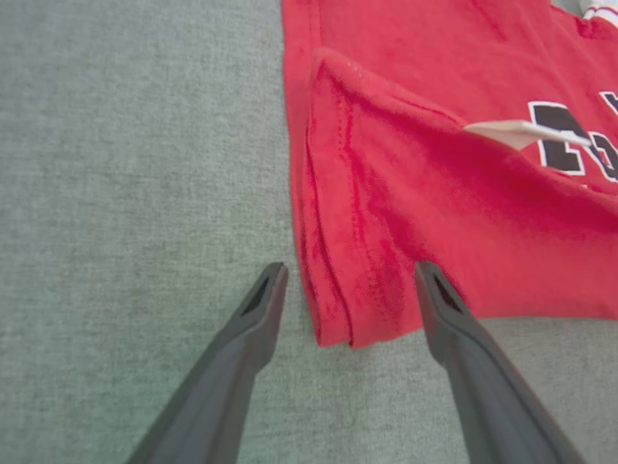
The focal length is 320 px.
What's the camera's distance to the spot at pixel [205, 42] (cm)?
13.0
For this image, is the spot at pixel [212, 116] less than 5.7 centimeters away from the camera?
No.
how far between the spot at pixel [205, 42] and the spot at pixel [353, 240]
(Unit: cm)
9.9
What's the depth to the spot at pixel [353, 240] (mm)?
114
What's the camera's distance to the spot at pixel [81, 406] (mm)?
93
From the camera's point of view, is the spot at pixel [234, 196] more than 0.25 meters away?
No.
